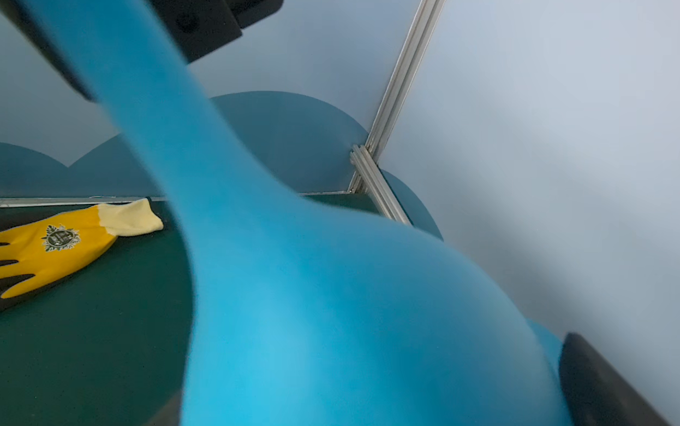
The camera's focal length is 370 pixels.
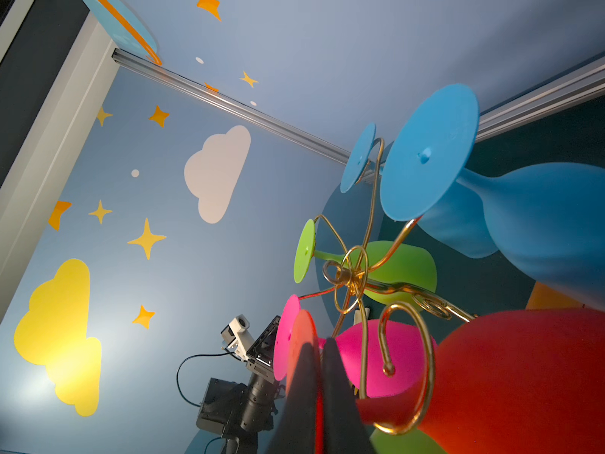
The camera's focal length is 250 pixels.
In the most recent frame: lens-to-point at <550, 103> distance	353 millimetres.
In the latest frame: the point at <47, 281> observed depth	737 millimetres.
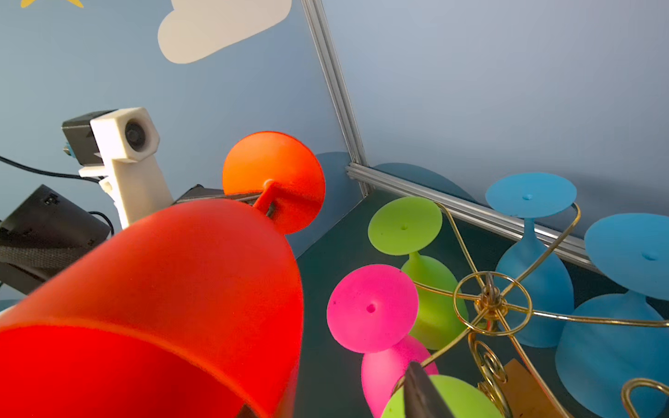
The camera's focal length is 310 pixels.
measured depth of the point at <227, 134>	740 millimetres.
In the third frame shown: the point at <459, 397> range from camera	186 millimetres.
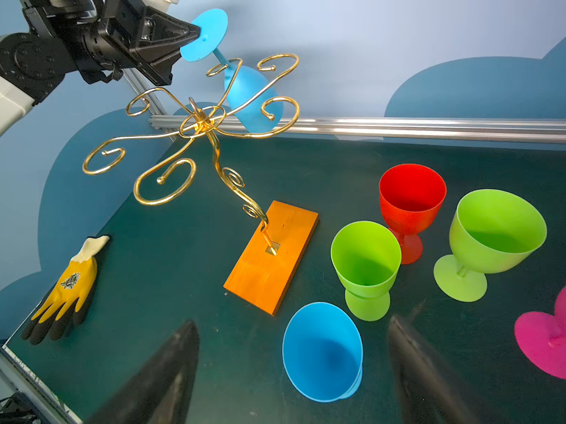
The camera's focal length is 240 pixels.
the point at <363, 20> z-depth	435 millimetres.
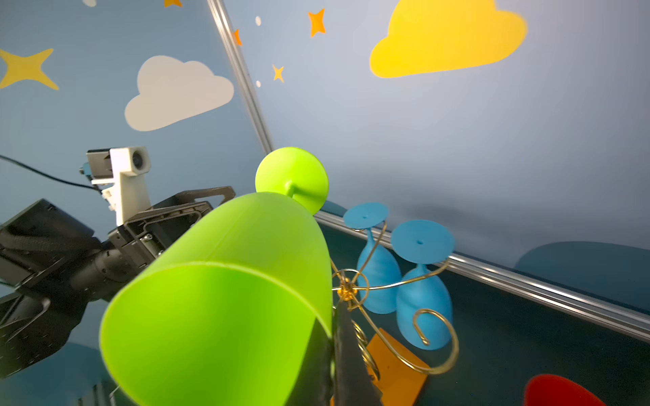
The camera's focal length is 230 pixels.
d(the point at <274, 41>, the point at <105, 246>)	606 millimetres.
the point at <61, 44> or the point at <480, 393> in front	The point at <480, 393>.
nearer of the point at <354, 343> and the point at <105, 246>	The point at <354, 343>.
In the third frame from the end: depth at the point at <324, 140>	915 millimetres.
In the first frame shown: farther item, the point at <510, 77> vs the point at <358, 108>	The point at <358, 108>.
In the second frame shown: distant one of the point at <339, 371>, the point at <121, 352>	The point at <121, 352>.
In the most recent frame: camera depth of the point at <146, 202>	296 millimetres.
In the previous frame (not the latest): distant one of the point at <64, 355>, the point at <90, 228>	The point at <90, 228>.
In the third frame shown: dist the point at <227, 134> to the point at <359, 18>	387 millimetres.
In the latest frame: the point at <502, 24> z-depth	340 millimetres.
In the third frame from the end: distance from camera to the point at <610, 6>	368 millimetres.
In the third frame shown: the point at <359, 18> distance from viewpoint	684 millimetres.
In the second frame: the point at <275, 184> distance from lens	883 millimetres.
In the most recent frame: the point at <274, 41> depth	653 millimetres.
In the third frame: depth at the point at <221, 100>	711 millimetres.
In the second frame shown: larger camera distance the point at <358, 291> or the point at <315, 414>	The point at <358, 291>.
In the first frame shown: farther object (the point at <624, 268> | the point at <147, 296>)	The point at <147, 296>.
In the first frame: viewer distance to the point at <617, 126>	408 millimetres.
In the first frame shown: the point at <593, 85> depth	428 millimetres.
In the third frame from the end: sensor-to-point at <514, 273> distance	345 millimetres.
